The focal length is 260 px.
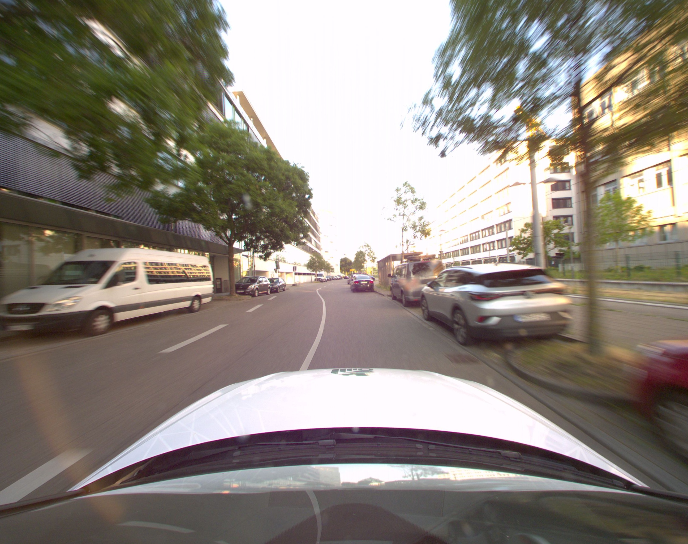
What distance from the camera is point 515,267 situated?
4873mm

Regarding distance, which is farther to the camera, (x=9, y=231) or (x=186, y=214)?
(x=186, y=214)

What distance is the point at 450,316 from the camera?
5719mm

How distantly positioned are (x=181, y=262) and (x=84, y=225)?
4.44 metres

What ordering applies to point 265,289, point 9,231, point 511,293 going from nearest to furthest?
point 511,293, point 9,231, point 265,289

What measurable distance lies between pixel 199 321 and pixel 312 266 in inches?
1858

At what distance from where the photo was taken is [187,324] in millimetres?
8473

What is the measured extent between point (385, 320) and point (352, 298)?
8.07 m

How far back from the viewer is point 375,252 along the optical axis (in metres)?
44.0

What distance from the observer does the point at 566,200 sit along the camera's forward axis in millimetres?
46293

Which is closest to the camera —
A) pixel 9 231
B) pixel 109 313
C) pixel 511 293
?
pixel 511 293

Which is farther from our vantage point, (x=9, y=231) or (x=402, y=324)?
(x=9, y=231)

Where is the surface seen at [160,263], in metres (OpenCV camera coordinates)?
(-6.96, -0.25, 9.51)

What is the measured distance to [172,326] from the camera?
836 cm

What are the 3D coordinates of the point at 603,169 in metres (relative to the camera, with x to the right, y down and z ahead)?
(3.45, -1.34, 3.49)

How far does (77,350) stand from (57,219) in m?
7.60

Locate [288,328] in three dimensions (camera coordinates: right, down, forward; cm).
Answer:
(-171, 163, 734)

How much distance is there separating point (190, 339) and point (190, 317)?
4373 mm

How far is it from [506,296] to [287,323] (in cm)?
598

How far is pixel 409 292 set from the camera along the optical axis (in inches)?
419

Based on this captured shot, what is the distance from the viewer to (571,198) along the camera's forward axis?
152 ft

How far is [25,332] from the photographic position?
6.83 metres

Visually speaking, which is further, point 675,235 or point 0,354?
point 675,235
